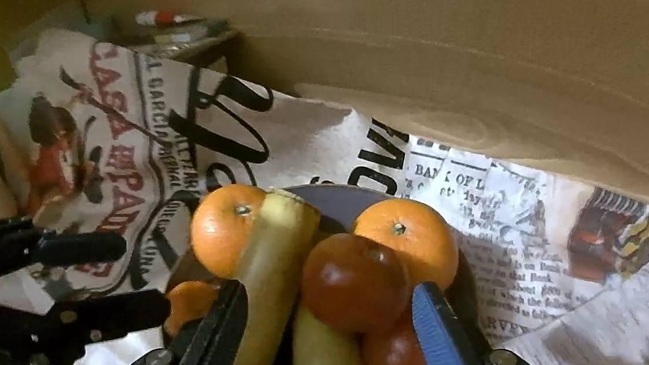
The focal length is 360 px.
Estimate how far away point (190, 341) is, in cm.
8.9
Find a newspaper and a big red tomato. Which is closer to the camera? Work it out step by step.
Newspaper: pixel (588, 277), depth ≈ 22.2 cm
Big red tomato: pixel (355, 282), depth ≈ 14.6 cm
Comparison: 14.6 < 22.2
Closer: big red tomato
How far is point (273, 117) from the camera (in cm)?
27.1
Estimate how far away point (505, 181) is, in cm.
27.6
